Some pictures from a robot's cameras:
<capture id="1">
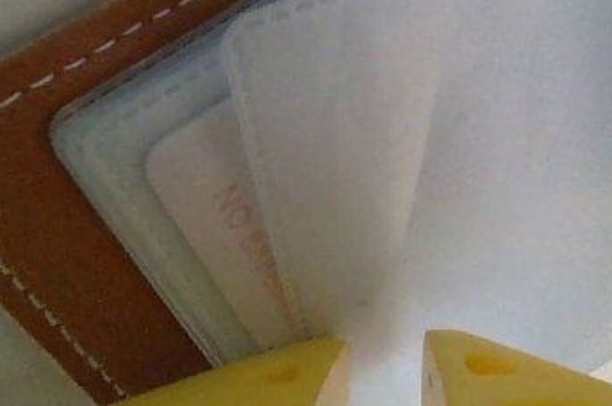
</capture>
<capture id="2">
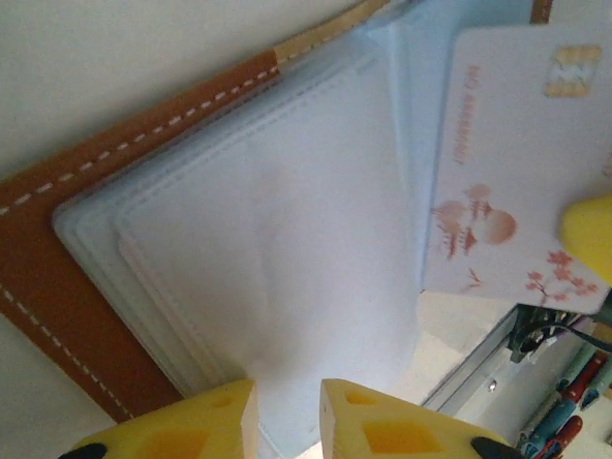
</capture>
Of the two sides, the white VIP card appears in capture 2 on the right.
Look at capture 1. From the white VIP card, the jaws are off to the right as seen in the photo.
